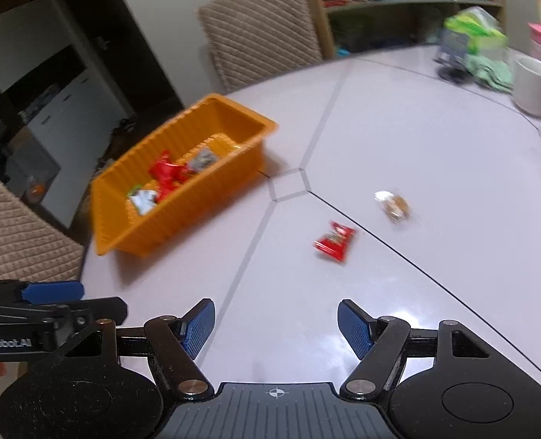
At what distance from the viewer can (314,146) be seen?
401 millimetres

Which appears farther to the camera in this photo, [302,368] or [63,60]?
[63,60]

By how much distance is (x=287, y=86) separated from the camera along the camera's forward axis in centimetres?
55.5

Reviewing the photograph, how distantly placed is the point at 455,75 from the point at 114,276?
2.301 ft

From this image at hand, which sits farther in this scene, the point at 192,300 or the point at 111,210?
the point at 111,210

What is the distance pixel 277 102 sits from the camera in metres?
0.518

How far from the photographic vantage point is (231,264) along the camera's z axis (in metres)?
0.319

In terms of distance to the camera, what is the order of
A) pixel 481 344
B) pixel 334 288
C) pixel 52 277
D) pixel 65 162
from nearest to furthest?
pixel 481 344 → pixel 334 288 → pixel 52 277 → pixel 65 162

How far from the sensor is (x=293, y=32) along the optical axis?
99.1 centimetres

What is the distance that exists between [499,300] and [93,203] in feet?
1.764

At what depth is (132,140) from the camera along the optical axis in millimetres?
2572

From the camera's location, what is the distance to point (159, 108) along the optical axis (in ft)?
9.258

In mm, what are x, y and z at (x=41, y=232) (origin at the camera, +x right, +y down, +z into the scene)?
(-808, 30, 769)

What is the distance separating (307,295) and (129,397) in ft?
0.762

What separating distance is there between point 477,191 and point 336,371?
25.4cm

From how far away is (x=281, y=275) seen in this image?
290 millimetres

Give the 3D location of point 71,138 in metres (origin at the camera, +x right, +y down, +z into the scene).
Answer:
(-1.753, -0.737, 2.005)

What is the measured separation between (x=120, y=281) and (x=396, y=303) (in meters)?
0.353

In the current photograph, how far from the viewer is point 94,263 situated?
40.8 centimetres

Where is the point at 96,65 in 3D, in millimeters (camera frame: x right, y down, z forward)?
(-1885, -1707, 2350)

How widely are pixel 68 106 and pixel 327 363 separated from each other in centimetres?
285.4

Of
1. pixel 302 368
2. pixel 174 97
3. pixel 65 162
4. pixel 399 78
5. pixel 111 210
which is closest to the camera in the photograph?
pixel 302 368

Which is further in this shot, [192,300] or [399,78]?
[399,78]
